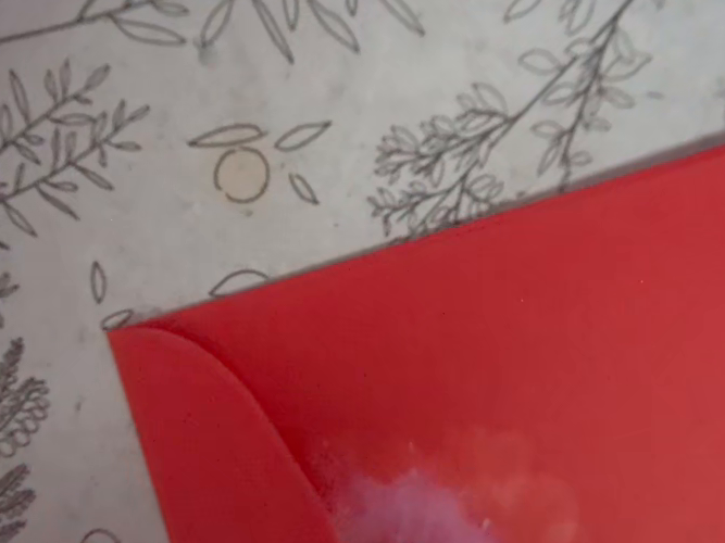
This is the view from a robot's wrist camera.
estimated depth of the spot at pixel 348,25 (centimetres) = 9.8
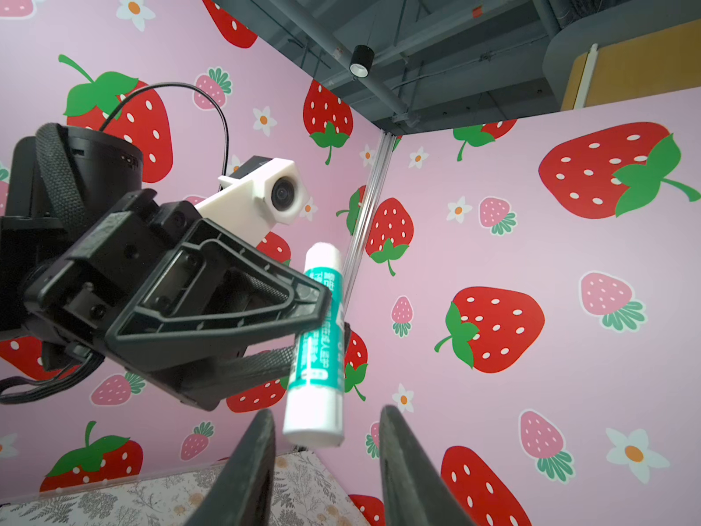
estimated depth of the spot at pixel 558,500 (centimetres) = 48.4
